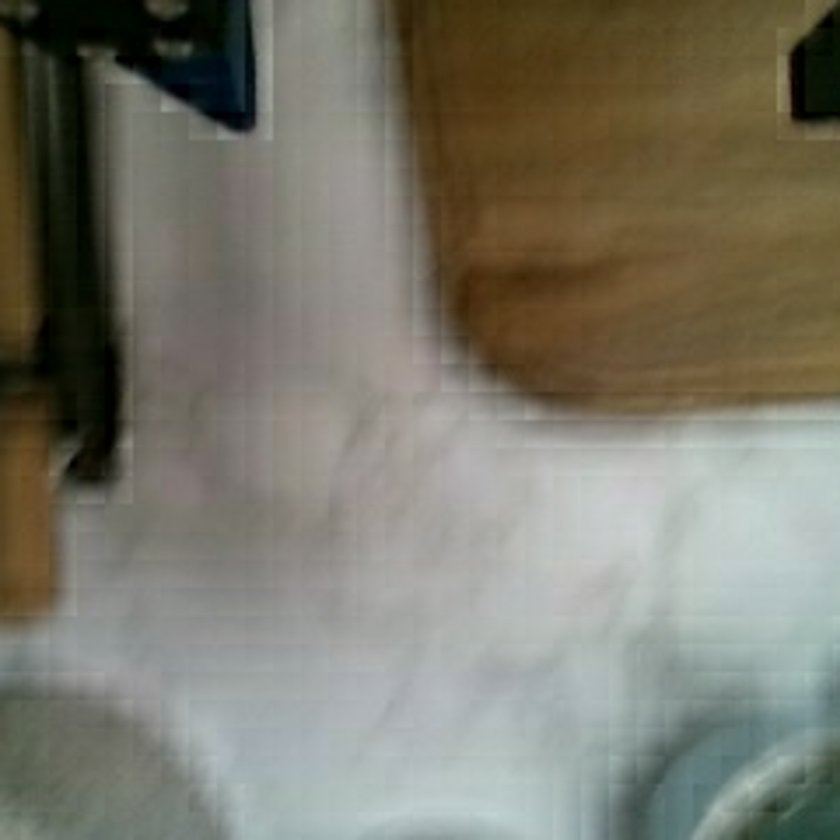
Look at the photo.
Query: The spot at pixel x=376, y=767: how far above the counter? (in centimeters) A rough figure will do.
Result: 0 centimeters.
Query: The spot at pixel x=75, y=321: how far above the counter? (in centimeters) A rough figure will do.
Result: 10 centimeters.
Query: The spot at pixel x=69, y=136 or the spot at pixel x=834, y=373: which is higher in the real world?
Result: The spot at pixel x=69, y=136.
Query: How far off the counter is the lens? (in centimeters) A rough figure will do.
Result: 38 centimeters.
